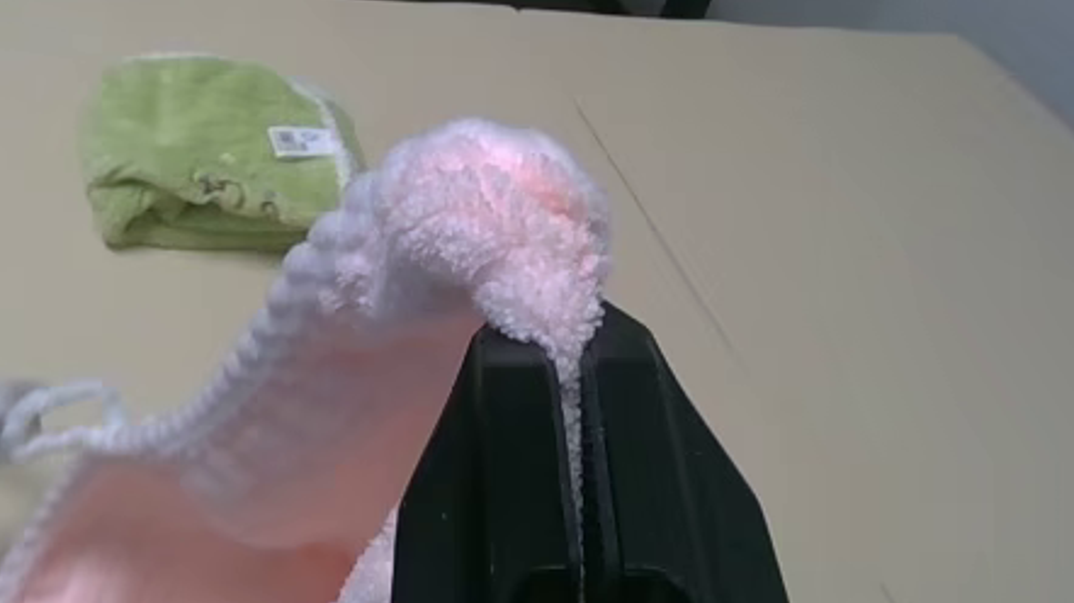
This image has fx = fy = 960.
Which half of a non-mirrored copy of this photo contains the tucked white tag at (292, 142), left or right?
Left.
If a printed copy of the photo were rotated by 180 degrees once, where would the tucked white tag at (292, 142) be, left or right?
Right.
